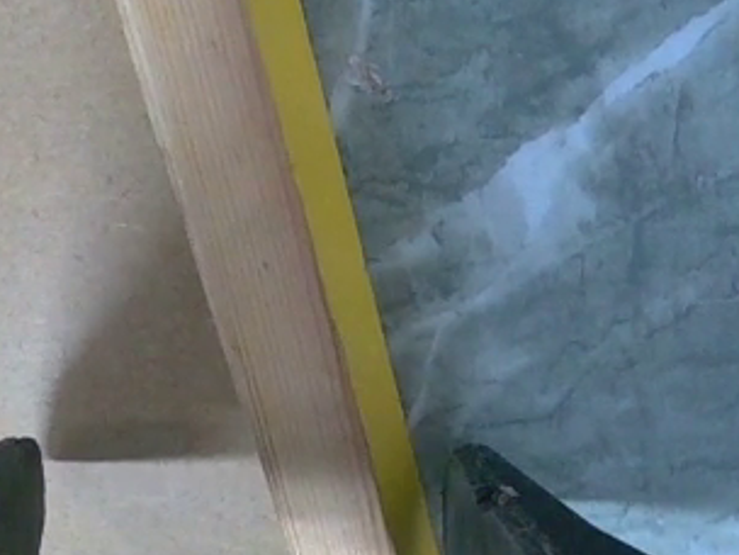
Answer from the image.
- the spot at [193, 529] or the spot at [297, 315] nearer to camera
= spot at [297, 315]
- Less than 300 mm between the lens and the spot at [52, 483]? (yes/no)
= Yes
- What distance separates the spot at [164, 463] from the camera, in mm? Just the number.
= 156
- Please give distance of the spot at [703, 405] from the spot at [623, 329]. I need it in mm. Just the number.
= 15
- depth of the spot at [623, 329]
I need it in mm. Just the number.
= 141
